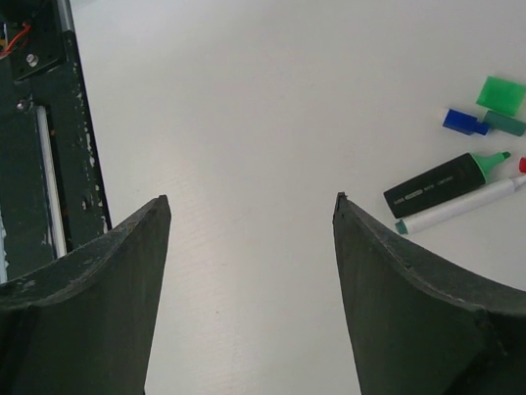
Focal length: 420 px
### If this photo were flipped top-to-bottom, on which side would the darker green cap at [505, 123] appear, left or right?
right

### Relative to the blue cap at [464, 122], is the camera's pointing error a leftward one?
yes

### Does a rightward nudge carry the blue cap at [464, 122] away from the centre or toward the centre of the image?
away from the centre

